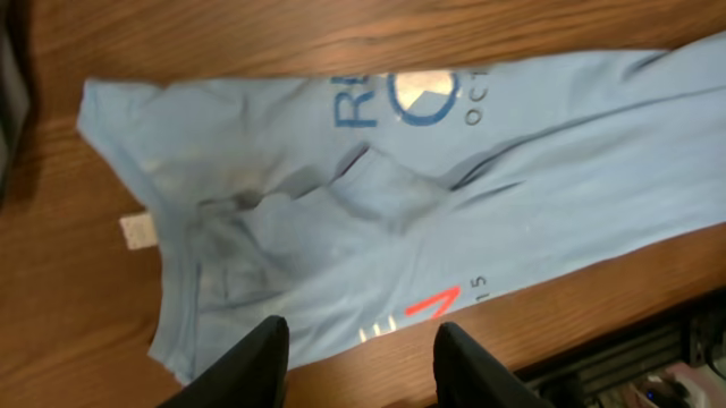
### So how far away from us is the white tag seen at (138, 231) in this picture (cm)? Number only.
28.4

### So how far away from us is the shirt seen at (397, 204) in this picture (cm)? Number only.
31.7

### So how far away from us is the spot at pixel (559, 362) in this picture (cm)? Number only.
39.3

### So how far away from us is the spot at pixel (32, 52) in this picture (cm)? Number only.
24.0

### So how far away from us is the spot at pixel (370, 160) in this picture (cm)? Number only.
30.2

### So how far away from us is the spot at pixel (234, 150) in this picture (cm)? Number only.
28.1

